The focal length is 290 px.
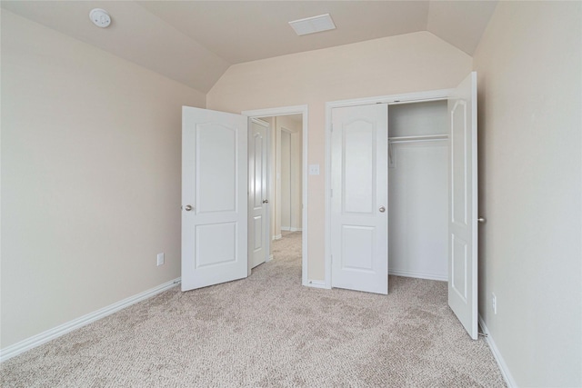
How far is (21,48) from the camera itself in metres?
1.98

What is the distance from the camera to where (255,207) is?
3.93 meters

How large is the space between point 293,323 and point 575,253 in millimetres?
1839

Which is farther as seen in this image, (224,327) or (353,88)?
(353,88)

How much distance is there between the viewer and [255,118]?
3645 mm

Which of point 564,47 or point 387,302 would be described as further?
point 387,302

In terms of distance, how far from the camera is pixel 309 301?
9.13 ft

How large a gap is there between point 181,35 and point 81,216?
187 centimetres

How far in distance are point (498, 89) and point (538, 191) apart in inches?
35.0

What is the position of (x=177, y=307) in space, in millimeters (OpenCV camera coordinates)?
(-1041, 1045, 2656)

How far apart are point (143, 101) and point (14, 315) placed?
2.01m

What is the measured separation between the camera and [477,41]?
2.33m

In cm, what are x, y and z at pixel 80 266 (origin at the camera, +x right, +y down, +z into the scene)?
(-171, 59, 234)

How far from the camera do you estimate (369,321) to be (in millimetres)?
2357

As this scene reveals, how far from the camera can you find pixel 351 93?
9.88 feet

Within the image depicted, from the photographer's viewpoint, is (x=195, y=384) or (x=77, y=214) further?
(x=77, y=214)

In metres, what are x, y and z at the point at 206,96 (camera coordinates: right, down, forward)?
(-1.07, -1.24, 3.68)

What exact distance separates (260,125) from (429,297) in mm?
2904

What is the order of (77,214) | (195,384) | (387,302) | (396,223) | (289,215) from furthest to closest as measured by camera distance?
(289,215), (396,223), (387,302), (77,214), (195,384)

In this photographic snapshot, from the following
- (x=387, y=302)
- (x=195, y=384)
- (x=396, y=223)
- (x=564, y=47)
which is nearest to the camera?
(x=564, y=47)

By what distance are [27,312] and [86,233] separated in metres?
0.64

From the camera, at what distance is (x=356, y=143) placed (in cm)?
299

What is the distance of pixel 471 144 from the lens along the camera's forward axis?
6.60ft
